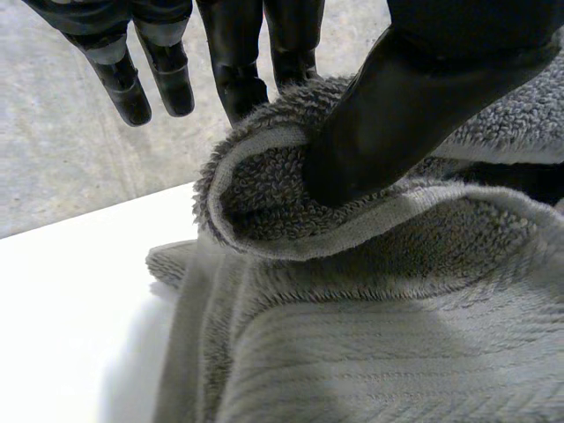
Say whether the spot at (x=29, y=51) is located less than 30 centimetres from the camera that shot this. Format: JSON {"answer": false}
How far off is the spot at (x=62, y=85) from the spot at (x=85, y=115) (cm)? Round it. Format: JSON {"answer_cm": 5}
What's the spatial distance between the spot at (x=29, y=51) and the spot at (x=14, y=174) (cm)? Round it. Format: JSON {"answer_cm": 18}
